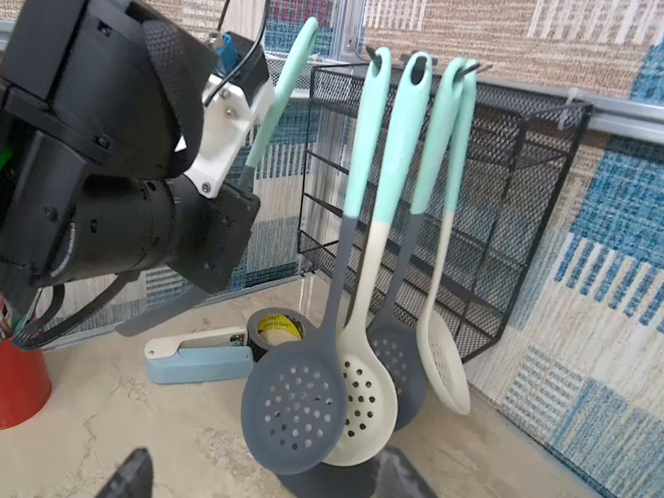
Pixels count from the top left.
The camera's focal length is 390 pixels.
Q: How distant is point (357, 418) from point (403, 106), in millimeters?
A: The estimated distance from point (357, 418) to point (403, 106) is 258 mm.
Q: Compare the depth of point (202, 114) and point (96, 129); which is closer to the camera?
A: Looking at point (202, 114) and point (96, 129), what sits nearer the lens is point (96, 129).
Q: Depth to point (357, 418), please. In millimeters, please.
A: Measured from the camera, point (357, 418) is 375 mm away.
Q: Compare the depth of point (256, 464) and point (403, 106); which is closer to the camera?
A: Weighing point (256, 464) against point (403, 106) for camera distance, the nearer is point (403, 106).
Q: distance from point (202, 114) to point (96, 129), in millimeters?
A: Point (202, 114) and point (96, 129) sit about 45 mm from each other.
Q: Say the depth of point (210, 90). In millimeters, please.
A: In this image, the depth of point (210, 90) is roughly 228 mm.
